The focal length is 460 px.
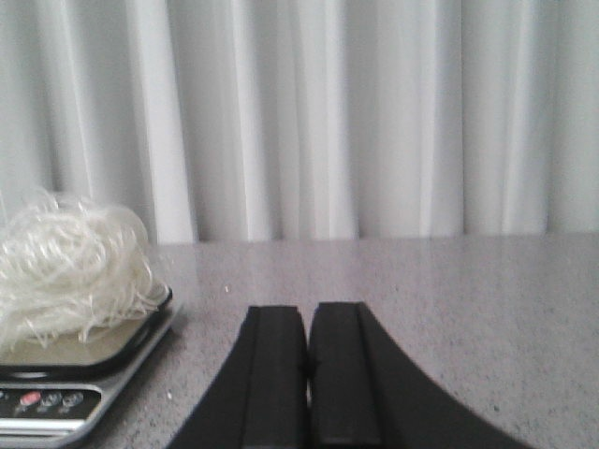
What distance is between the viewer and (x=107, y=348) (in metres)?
0.340

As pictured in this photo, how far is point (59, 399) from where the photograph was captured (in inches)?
12.00

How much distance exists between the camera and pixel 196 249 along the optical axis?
2.300ft

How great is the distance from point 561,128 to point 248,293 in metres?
0.517

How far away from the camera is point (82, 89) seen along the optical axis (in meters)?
0.699

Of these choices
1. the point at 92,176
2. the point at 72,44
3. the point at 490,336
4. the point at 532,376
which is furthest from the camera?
the point at 92,176

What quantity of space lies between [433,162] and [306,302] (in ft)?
1.089

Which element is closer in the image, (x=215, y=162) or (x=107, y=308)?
(x=107, y=308)

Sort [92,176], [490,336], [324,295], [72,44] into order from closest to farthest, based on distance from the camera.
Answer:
[490,336], [324,295], [72,44], [92,176]

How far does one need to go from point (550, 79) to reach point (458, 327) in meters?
0.430

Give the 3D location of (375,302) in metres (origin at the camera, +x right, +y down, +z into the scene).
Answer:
(0.084, 0.094, 0.487)

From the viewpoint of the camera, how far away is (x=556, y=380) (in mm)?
343

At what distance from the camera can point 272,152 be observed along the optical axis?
0.729 metres

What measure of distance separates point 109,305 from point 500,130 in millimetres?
587

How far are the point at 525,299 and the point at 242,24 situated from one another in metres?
0.515

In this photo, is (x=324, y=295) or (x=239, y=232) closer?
(x=324, y=295)

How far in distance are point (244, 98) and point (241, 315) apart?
359 mm

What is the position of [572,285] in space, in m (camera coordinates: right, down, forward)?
(0.304, 0.079, 0.512)

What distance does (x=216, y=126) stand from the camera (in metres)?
0.732

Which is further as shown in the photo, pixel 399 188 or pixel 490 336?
pixel 399 188

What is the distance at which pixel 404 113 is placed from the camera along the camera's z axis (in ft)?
2.287

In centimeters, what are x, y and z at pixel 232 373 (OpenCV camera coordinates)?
(-1.1, 2.8, 8.0)

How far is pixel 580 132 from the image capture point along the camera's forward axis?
0.679 m
